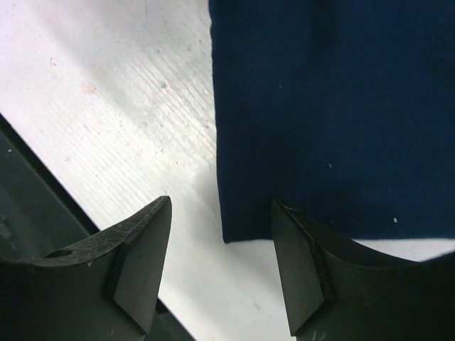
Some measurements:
In this picture, the navy fabric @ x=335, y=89 is left of the gripper or right? -> That's right.
Along the gripper's pointing direction, would the navy fabric lie beyond a 2.4 cm advance? (Y/N) -> Y
